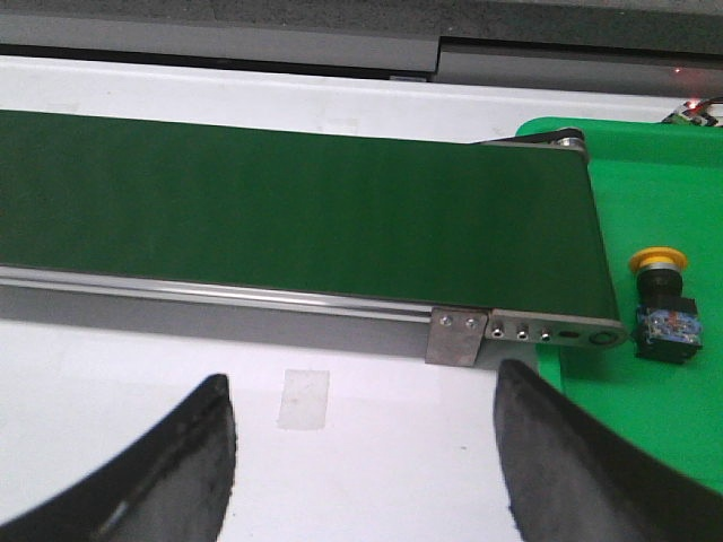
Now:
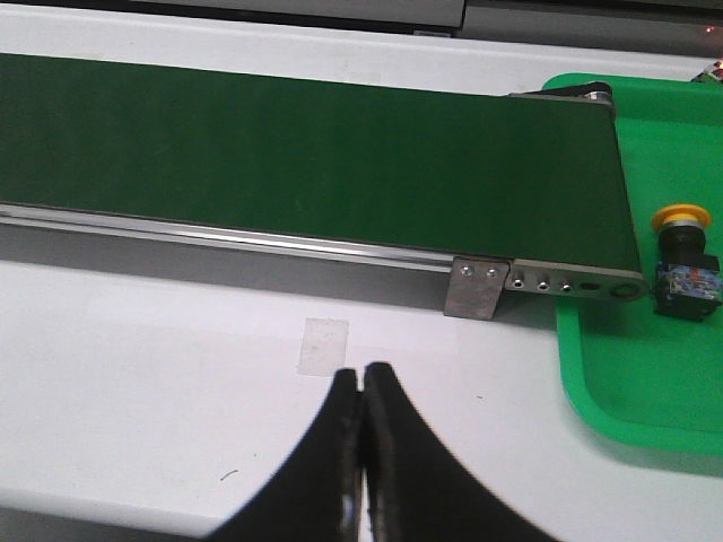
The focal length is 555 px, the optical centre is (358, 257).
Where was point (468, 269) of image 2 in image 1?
[447, 319]
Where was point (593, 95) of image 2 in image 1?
[566, 141]
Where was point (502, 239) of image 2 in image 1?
[480, 289]
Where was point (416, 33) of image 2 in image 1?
[392, 78]
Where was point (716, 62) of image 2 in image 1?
[686, 102]
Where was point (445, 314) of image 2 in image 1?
[427, 362]
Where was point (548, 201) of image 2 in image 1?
[525, 249]
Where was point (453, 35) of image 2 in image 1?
[429, 80]
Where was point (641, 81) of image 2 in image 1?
[612, 124]
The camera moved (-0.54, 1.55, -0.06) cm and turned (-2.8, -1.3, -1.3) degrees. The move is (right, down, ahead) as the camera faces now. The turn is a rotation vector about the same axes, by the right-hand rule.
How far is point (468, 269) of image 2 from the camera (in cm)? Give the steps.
In image 1: (447, 319)
Lens distortion: small
Without the rotation = (447, 319) rotated by (2.8, 1.3, 1.3) degrees = (458, 294)
Disparity in y = 294 - 269 = 25 px
Pixels from centre = 294 - 257 = 37 px
Depth = (focal length * move down - pixels from centre * move ahead) / disparity = (555 * 1.55 - 37 * (-0.06)) / 25 = (860.25 - (-2.22)) / 25 = 862.47 / 25 = 34.5 cm
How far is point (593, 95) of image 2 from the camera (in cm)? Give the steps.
In image 1: (566, 141)
Lens distortion: small
Without the rotation = (566, 141) rotated by (2.8, 1.3, 1.3) degrees = (586, 116)
Disparity in y = 116 - 95 = 21 px
Pixels from centre = 116 - 257 = -141 px
Depth = (focal length * move down - pixels from centre * move ahead) / disparity = (555 * 1.55 - (-141) * (-0.06)) / 21 = (860.25 - 8.46) / 21 = 851.79 / 21 = 40.6 cm
